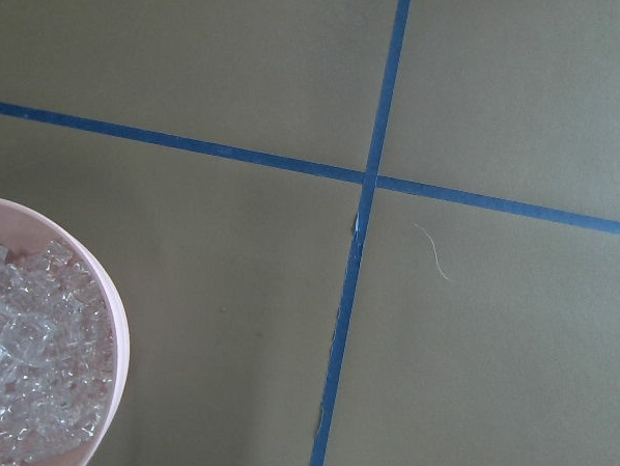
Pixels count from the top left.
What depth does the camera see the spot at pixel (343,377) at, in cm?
around 37.3 cm
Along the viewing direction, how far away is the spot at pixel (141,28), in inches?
around 15.7 in
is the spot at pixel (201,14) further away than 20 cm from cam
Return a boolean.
true
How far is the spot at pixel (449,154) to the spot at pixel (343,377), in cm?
around 19.7 cm
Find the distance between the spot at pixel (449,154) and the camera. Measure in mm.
around 391 mm
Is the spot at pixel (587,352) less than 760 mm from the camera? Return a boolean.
true
